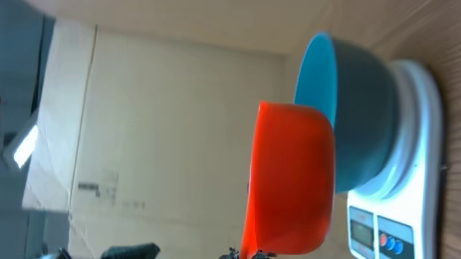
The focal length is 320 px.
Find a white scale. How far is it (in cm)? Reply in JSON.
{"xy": [392, 203], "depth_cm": 30.8}
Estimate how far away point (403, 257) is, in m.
0.29
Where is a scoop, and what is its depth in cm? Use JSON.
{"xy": [291, 186], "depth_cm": 10.4}
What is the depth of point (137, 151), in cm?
113.5
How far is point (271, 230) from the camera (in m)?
0.11
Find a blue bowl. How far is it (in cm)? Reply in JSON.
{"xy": [346, 86], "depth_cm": 25.5}
